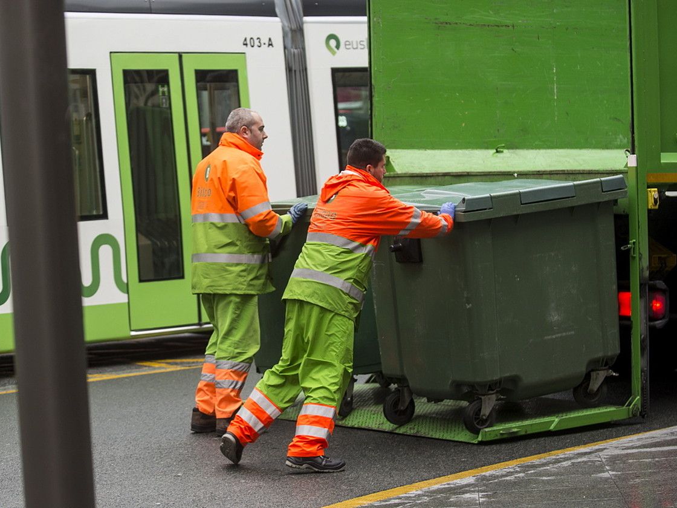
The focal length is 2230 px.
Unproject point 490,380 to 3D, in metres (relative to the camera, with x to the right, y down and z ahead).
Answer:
(0.77, 0.63, 11.27)

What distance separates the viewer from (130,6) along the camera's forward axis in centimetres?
1818

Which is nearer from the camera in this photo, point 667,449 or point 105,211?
point 667,449

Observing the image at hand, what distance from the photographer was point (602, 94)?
13.3 metres

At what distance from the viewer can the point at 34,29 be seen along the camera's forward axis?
17.0 ft

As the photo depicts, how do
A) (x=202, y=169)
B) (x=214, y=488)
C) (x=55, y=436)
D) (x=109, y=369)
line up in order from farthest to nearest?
(x=109, y=369)
(x=202, y=169)
(x=214, y=488)
(x=55, y=436)

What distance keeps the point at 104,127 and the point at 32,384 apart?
12.8m

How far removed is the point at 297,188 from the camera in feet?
64.7

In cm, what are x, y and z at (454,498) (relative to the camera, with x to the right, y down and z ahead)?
(51, 107, 981)

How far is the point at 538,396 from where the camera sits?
12.0 meters

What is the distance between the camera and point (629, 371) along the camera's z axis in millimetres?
13534

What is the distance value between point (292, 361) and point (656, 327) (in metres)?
2.64

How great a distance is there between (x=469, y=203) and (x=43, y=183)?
6.05m

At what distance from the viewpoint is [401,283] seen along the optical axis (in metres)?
11.9

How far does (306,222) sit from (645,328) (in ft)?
6.76

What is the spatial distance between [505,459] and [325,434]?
97 cm

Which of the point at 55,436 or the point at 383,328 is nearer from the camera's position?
the point at 55,436

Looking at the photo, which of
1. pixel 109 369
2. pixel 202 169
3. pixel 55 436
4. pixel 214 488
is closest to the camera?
pixel 55 436

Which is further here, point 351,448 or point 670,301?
point 670,301

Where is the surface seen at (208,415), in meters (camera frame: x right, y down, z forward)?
(-0.75, 0.94, 12.91)

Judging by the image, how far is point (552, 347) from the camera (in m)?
11.8

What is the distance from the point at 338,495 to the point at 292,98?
31.9ft

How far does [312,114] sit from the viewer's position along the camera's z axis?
19.7 m
